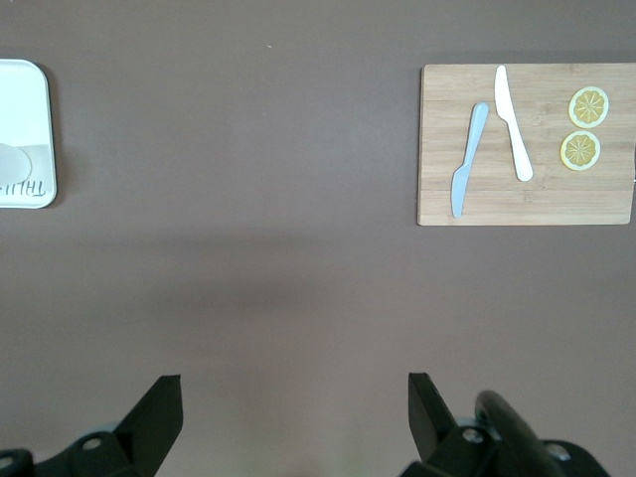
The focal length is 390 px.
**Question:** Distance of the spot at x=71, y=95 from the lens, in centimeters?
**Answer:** ~58.4cm.

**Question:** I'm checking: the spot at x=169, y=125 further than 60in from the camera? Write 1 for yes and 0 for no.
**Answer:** 0

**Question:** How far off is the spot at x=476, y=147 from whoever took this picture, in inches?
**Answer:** ~22.9in.

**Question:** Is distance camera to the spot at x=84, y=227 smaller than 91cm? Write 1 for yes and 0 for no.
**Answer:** 1

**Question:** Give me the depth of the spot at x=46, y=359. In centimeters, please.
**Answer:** ~65.0cm.

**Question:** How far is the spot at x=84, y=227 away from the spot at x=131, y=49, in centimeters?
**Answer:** ~28.6cm.

